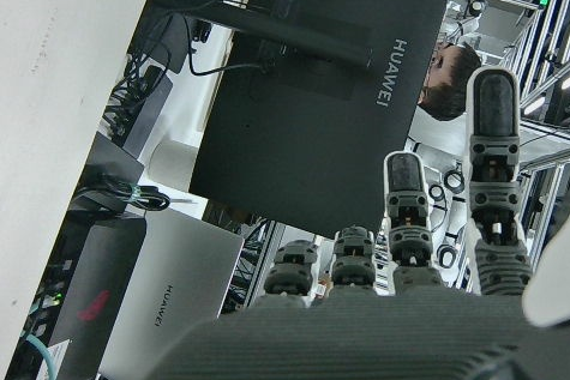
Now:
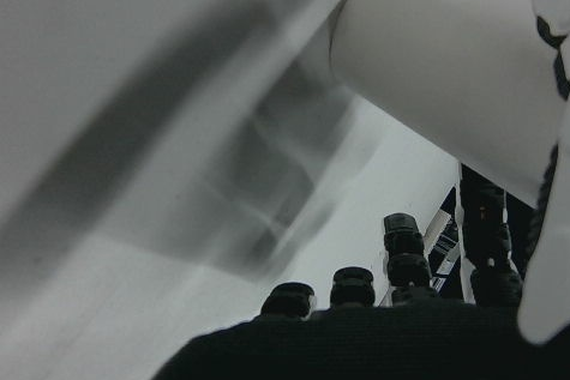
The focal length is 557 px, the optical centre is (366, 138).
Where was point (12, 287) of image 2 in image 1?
out of view
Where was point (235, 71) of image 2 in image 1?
out of view
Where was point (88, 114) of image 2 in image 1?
out of view
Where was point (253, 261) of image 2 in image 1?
out of view
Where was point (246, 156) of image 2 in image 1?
out of view
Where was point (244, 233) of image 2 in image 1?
out of view
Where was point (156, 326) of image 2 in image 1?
out of view
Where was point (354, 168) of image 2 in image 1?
out of view
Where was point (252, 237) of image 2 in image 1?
out of view
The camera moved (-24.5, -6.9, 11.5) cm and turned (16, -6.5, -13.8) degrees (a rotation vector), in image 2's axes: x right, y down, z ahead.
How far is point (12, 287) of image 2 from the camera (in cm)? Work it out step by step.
Match in image 1: out of view, so can't triangulate
Estimated depth ≈ 10.1 cm
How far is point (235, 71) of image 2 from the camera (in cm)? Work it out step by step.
Match in image 1: out of view, so can't triangulate
Estimated depth ≈ 12.9 cm
